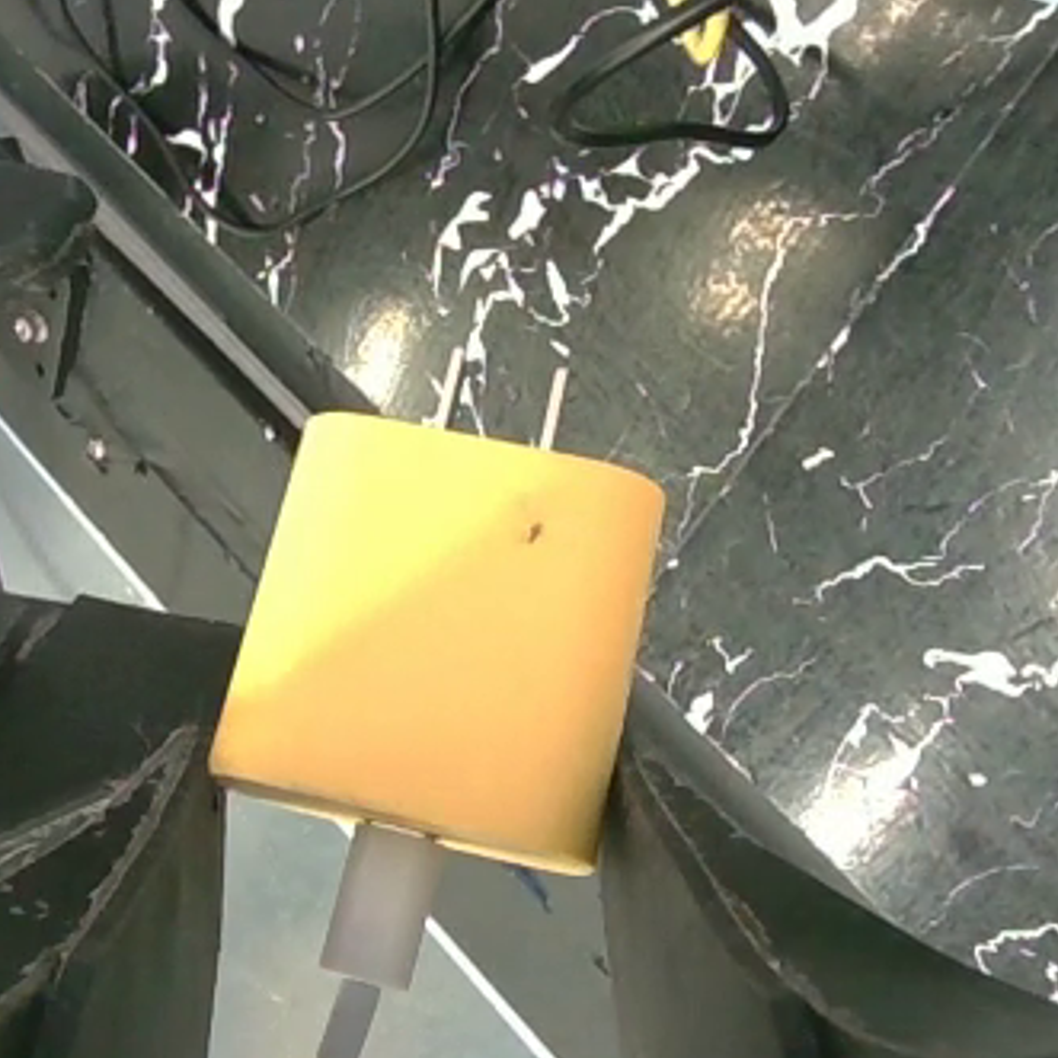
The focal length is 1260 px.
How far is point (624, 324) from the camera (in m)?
0.322
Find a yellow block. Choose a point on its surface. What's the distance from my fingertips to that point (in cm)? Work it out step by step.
Where the fingertips would meet: pixel (416, 746), depth ≈ 14.9 cm
Yellow block: pixel (452, 599), depth ≈ 13.1 cm
Ahead = object depth - fingertip depth = 13.1 - 14.9 = -1.8 cm
Right of the fingertips ≈ 0.4 cm
Down from the fingertips ≈ -1.8 cm
Total distance = √(ahead² + right² + down²) = √((-1.8)² + 0.4² + (-1.8)²) = 2.6 cm
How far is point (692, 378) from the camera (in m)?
0.315
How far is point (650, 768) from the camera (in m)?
0.124
